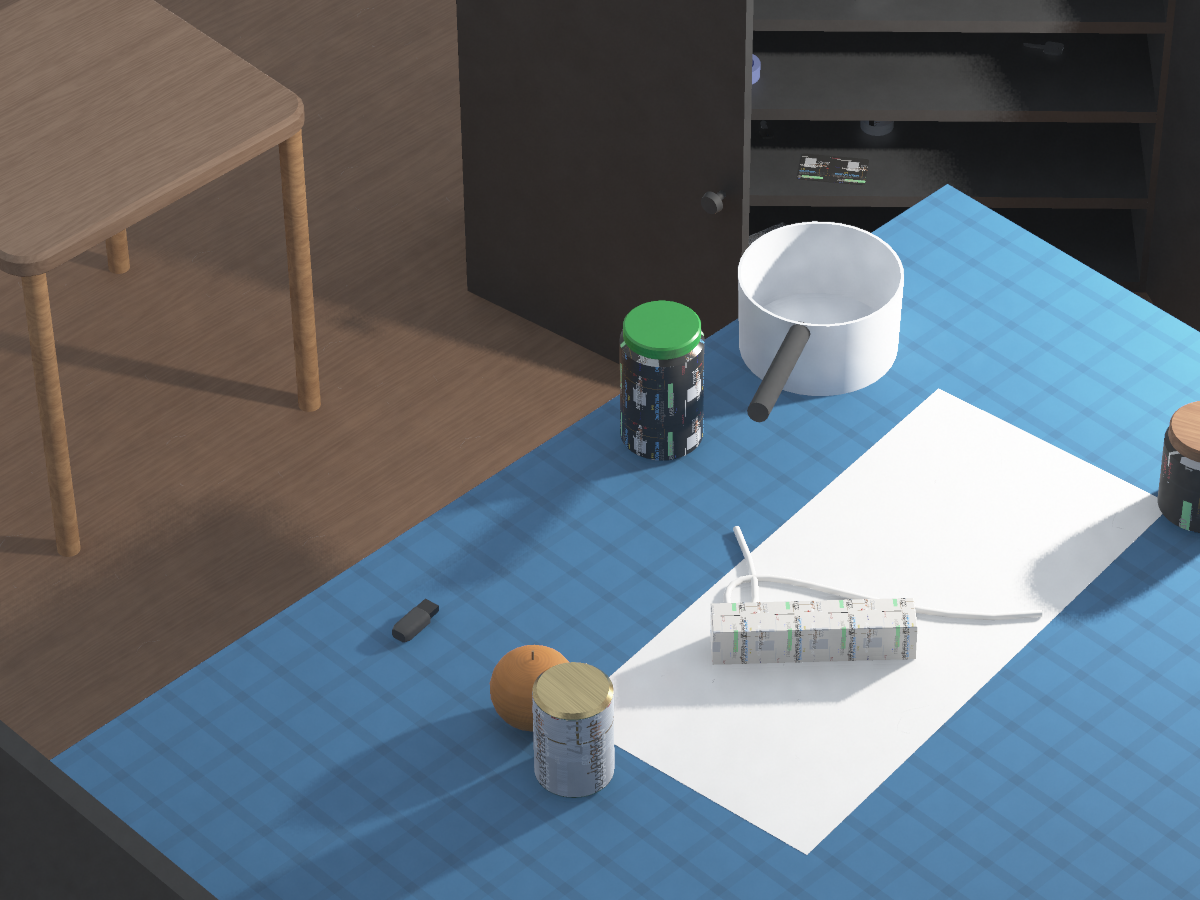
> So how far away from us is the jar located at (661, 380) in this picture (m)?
4.02
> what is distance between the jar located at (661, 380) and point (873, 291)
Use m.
0.34
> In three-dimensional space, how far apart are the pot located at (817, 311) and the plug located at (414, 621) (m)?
0.62
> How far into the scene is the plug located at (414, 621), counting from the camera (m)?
3.91
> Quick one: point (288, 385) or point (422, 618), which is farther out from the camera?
point (288, 385)
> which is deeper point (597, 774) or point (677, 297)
point (677, 297)
